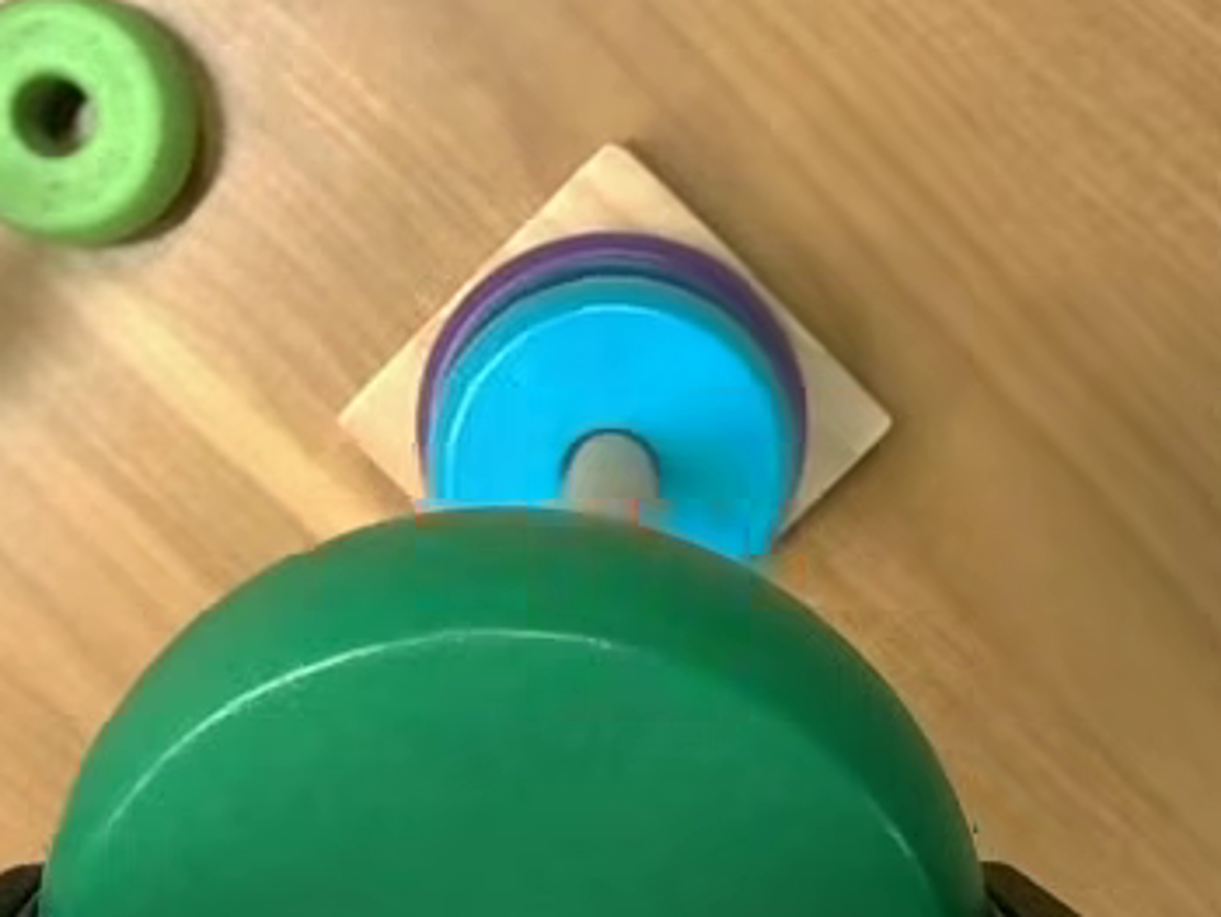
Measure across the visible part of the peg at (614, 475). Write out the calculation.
Physical size ~ 1.5 cm
Endpoints: (565, 465), (658, 484)
Apparent size = sqrt((658 - 565)**2 + (484 - 465)**2) = 95 px
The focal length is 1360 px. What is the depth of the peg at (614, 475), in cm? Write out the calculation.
Depth = focal length * physical size / apparent size = 1360 * 1.5 / 95 = 21.5 cm
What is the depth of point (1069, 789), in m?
0.314
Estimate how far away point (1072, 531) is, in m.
0.303
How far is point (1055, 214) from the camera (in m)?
0.291
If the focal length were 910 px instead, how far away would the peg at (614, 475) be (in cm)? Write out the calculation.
Depth = focal length * physical size / apparent size = 910 * 1.5 / 95 = 14.4 cm
